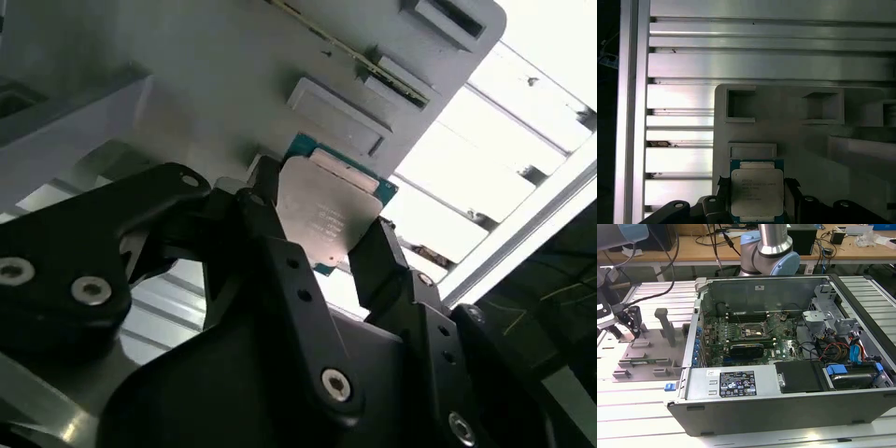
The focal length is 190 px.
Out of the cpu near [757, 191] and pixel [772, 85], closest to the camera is the cpu near [757, 191].
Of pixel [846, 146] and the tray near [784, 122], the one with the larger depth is the tray near [784, 122].
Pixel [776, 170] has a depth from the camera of 15.1cm.
